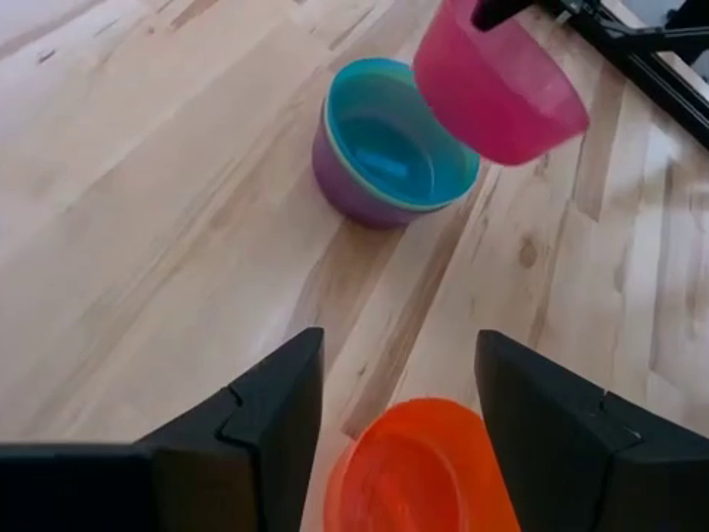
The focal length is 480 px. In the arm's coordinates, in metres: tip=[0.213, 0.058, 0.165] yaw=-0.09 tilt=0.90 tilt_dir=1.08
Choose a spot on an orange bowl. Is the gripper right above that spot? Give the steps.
Orange bowl: at (421, 466)
Spot straight below the gripper: (235, 443)
Error right in the image ≈ 0.119 m
Error up in the image ≈ -0.007 m
Image right, in the arm's axes = (cos(yaw), sin(yaw)) = (cos(-0.09), sin(-0.09)) = (0.996, -0.090)
Image up, in the arm's axes = (-sin(yaw), cos(yaw)) = (0.090, 0.996)
Move = error right * image right + error up * image up = 0.119 * (0.996, -0.090) + (-0.007) * (0.090, 0.996) = (0.118, -0.018) m
Target = tip + move = (0.213, 0.058) + (0.118, -0.018) = (0.331, 0.040) m
Length of the move = sqrt(0.118^2 + (-0.018)^2) = 0.119 m
Lined up (within 0.02 m)? 0.119 >= 0.02, so no
